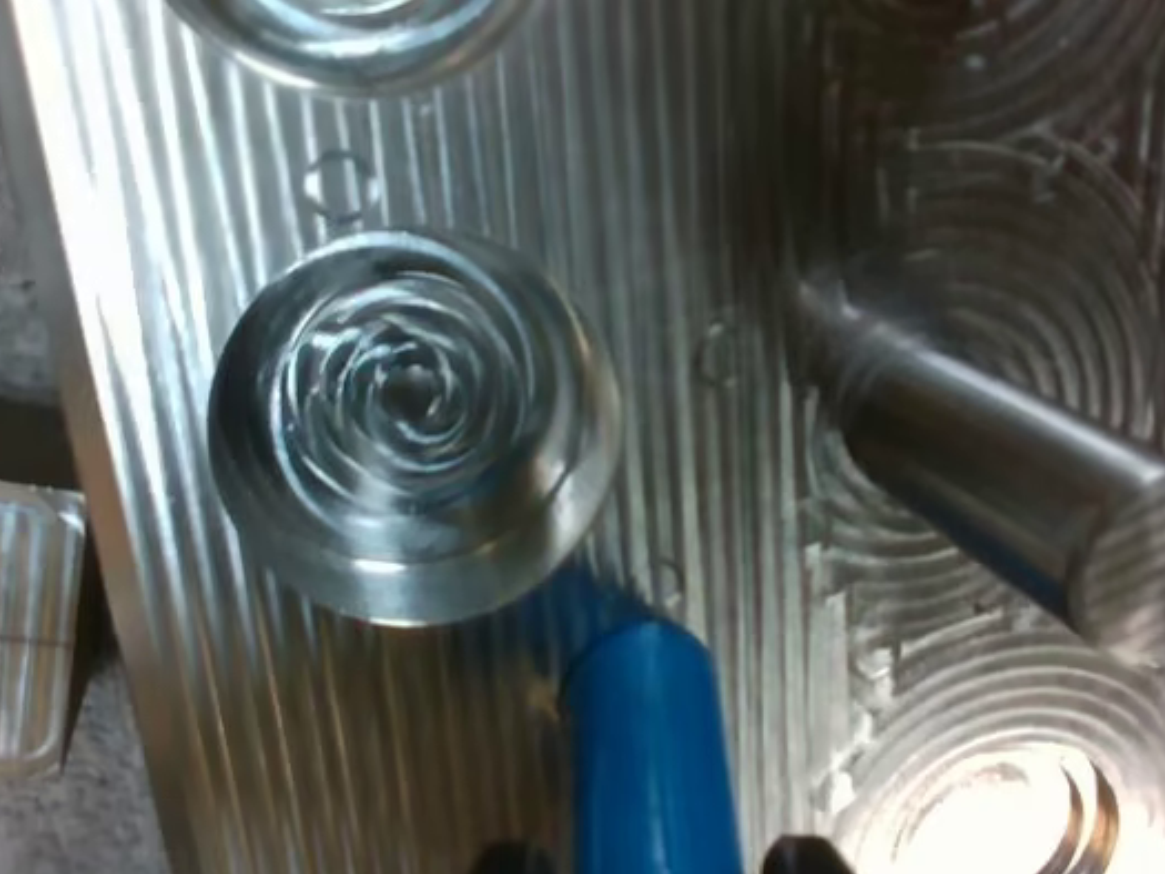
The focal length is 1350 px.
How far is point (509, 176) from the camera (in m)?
0.128
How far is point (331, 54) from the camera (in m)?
0.122
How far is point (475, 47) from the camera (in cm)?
12.4
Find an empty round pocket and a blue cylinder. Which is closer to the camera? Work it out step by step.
Empty round pocket: pixel (411, 431), depth ≈ 14.1 cm
Blue cylinder: pixel (646, 819), depth ≈ 11.3 cm
Comparison: 11.3 < 14.1
Answer: blue cylinder
